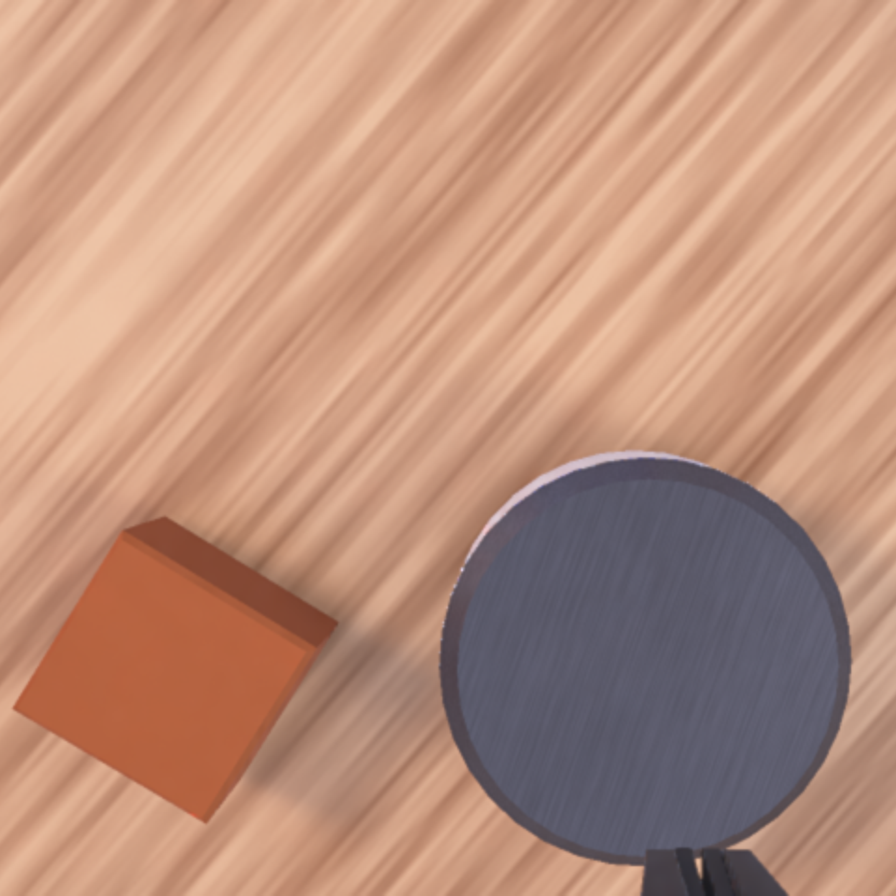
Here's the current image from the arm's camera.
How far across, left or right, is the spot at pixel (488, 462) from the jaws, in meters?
0.031 meters to the left
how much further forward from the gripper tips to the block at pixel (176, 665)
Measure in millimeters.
95 millimeters
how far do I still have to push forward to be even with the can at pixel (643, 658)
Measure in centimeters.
8.9 centimeters
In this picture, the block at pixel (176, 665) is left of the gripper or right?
left
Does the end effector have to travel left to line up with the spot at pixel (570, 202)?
yes
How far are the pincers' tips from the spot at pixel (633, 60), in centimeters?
17.9 centimeters
